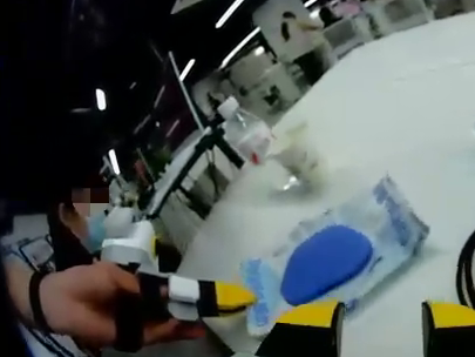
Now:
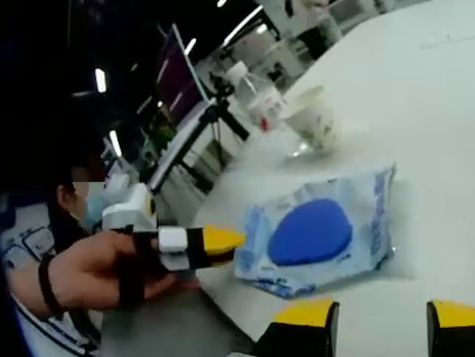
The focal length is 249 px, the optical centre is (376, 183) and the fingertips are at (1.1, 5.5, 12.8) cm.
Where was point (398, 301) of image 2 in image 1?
[391, 325]
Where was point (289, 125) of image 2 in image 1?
[277, 160]
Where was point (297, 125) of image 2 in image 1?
[285, 160]
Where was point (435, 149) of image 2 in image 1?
[414, 185]
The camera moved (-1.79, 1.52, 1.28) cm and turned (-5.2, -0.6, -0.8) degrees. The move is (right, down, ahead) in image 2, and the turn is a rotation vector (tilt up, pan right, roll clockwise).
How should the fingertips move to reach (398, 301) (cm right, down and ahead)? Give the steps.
Same point in image 1: (391, 325)
Lens distortion: too large to triangulate
Estimated depth: about 17.4 cm
Right of the camera: about 1.7 cm
Down from the camera: about 9.0 cm
Offset = (right, down, depth) - fingertips = (1.7, 9.0, 17.4) - (1.1, 5.5, 12.8) = (0.6, 3.5, 4.6) cm
Between the fingers? no
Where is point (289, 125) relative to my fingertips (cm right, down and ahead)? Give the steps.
Same point in image 1: (277, 160)
Lens distortion: too large to triangulate
Estimated depth: about 30.7 cm
Right of the camera: about -11.5 cm
Down from the camera: about -7.7 cm
Offset = (right, down, depth) - fingertips = (-11.5, -7.7, 30.7) - (1.1, 5.5, 12.8) = (-12.6, -13.2, 17.9) cm
Between the fingers? no
